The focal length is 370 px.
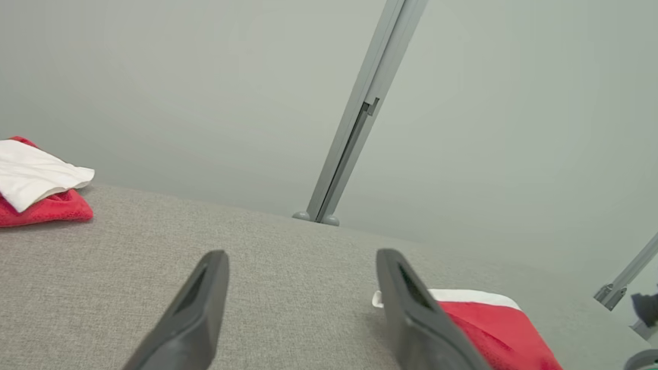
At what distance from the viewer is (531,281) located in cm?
57.4

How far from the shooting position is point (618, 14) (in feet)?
2.552

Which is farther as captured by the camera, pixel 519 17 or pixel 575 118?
pixel 575 118

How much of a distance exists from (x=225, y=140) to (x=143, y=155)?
146mm

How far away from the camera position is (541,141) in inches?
34.05

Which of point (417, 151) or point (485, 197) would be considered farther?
point (485, 197)

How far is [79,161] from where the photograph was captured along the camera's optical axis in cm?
62.5

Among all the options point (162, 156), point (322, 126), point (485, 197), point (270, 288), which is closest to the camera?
point (270, 288)

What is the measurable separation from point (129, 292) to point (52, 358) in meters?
0.068

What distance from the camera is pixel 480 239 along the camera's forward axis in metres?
0.954

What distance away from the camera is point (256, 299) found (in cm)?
29.0

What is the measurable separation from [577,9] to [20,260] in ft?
3.071

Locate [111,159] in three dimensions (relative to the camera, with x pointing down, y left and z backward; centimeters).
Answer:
(-4.4, 37.7, -63.9)

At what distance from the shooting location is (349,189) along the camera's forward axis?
80.2 cm

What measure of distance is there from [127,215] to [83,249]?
7.5 cm

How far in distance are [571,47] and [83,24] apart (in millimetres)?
872

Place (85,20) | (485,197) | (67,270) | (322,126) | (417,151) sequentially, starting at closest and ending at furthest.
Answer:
(67,270), (85,20), (322,126), (417,151), (485,197)

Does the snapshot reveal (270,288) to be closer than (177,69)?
Yes

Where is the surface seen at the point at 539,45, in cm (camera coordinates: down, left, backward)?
(-26.5, -40.5, -76.5)

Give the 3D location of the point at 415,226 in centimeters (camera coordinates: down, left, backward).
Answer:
(10.2, -20.5, -88.8)

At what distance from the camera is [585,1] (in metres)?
0.749

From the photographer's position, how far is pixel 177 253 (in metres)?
0.311

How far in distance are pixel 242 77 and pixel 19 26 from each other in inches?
12.77
